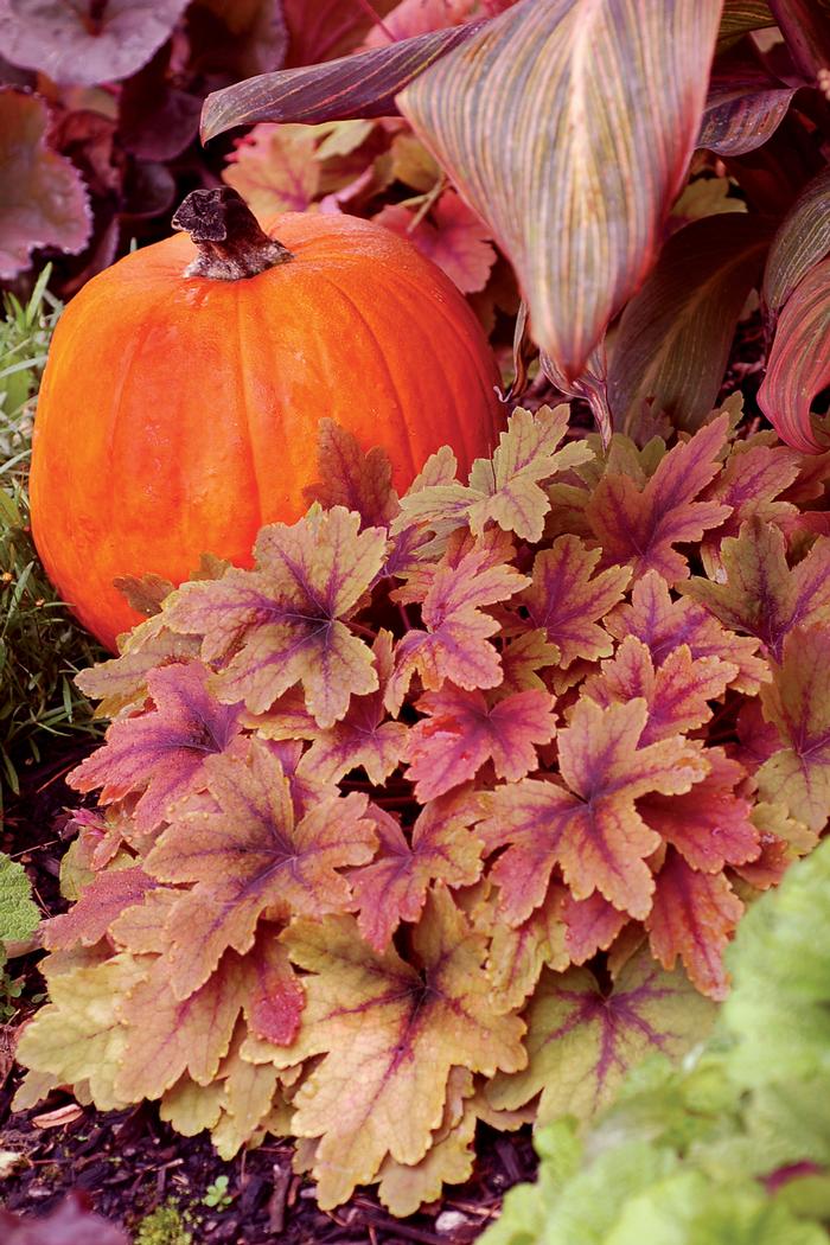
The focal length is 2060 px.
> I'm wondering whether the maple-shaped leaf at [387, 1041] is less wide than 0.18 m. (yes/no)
yes
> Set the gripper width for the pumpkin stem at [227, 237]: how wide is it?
about 0.044 m
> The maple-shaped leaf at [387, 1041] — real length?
about 0.135 m
